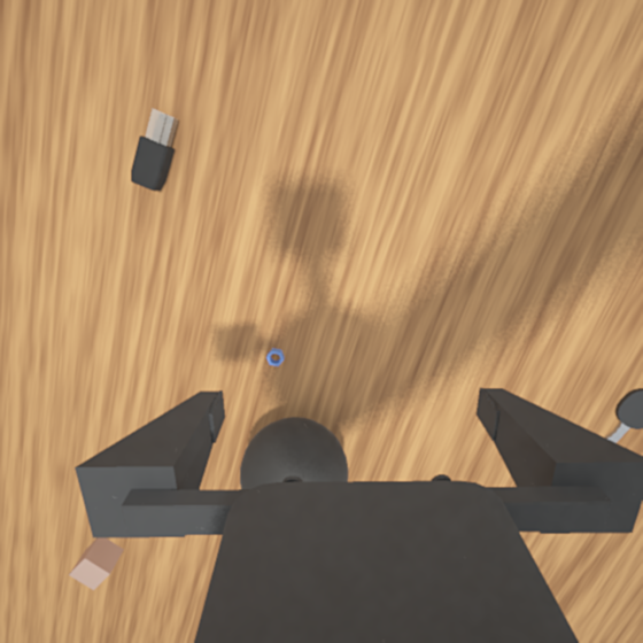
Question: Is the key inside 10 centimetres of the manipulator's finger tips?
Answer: Nope.

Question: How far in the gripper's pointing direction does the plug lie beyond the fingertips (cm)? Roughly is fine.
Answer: 11

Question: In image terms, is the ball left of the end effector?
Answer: Yep.

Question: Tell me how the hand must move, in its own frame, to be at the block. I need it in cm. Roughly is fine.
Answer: 17 to the left, 19 down, 10 forward

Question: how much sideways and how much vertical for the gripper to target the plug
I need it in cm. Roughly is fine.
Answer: 10 to the left, 8 up

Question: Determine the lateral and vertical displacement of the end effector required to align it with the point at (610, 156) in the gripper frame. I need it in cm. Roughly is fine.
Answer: 15 to the right, 8 up

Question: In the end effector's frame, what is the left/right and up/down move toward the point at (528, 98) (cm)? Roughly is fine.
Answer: 10 to the right, 11 up

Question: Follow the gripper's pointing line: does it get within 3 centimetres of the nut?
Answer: Nope.

